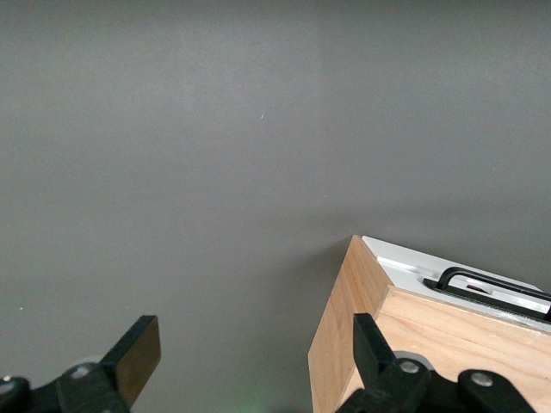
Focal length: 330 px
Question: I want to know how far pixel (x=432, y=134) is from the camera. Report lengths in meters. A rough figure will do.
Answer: 0.54 m

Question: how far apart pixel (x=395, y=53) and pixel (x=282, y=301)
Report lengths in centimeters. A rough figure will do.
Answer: 46 cm

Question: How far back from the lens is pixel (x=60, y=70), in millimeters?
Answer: 533 mm

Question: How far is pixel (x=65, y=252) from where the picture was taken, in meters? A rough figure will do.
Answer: 0.61 m

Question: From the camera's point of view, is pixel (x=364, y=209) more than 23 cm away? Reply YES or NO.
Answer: YES

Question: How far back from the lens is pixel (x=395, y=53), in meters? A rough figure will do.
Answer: 0.52 m

